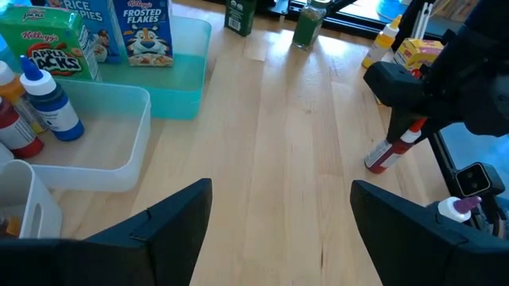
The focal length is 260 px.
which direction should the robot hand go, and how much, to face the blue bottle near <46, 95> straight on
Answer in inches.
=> left 9.6 inches and up 0.4 inches
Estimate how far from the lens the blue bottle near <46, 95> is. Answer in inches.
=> 11.1 inches
